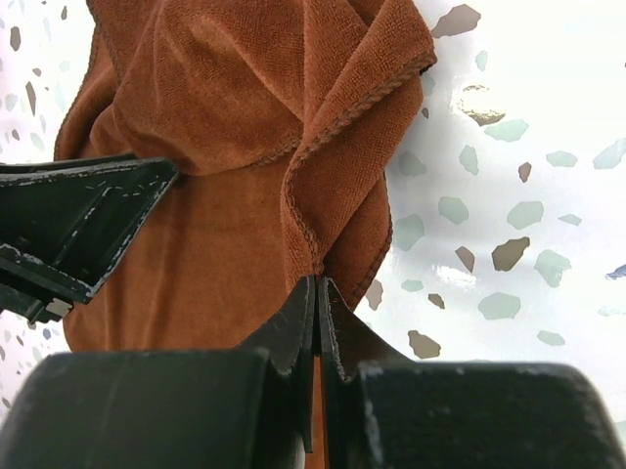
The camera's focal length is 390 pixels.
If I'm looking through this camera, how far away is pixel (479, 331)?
Pixel (479, 331) sits about 19.8 cm away.
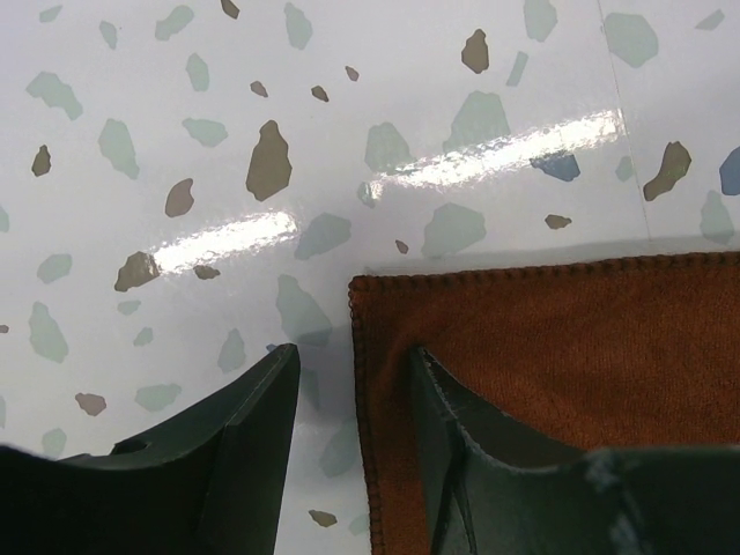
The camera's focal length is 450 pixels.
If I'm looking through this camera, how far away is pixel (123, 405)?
Pixel (123, 405) sits about 16.0 cm away.
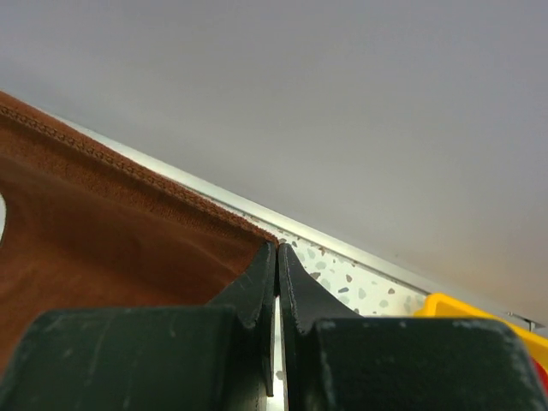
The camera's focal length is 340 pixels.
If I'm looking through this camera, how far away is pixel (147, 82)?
Pixel (147, 82) sits about 38.9 cm away.
